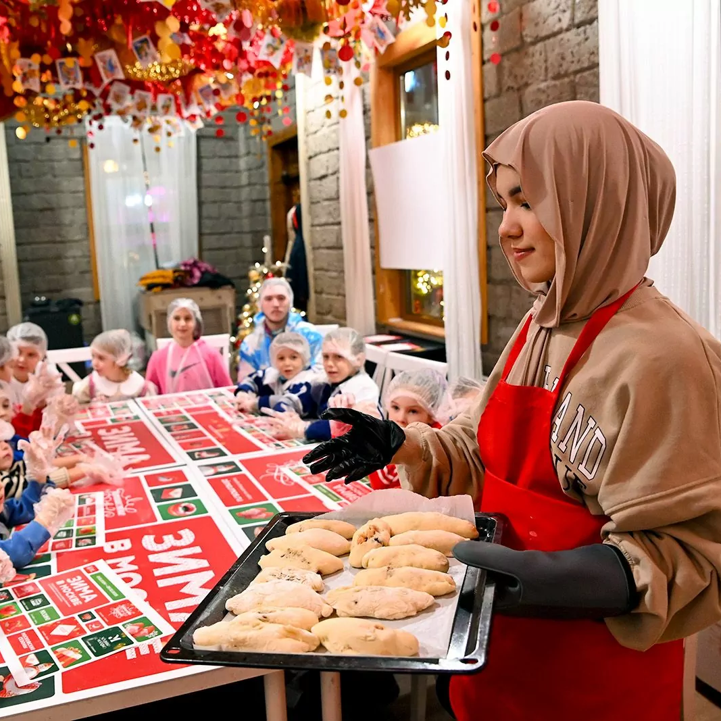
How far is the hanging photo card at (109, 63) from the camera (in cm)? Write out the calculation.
Endpoints: (102, 50), (113, 80)
Physical size: about 17.8 cm
Size in the image = sqrt((113 - 102)^2 + (80 - 50)^2) = 32 px
Focal length: about 730 px
Distance = focal length * physical size / size in the image = 730 * 17.8 / 32 = 406.1 cm
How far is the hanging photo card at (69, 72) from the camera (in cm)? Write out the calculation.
Endpoints: (69, 56), (69, 88)
Physical size: about 17.7 cm
Size in the image = 88 - 56 = 32 px
Distance = focal length * physical size / size in the image = 730 * 17.7 / 32 = 403.8 cm
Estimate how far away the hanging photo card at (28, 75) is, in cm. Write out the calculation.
Endpoints: (21, 57), (21, 92)
Physical size: about 18.9 cm
Size in the image = 92 - 57 = 35 px
Distance = focal length * physical size / size in the image = 730 * 18.9 / 35 = 394.2 cm
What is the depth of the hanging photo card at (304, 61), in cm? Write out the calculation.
Endpoints: (304, 42), (301, 74)
Physical size: about 16.6 cm
Size in the image = sqrt((304 - 301)^2 + (74 - 42)^2) = 32 px
Distance = focal length * physical size / size in the image = 730 * 16.6 / 32 = 378.7 cm
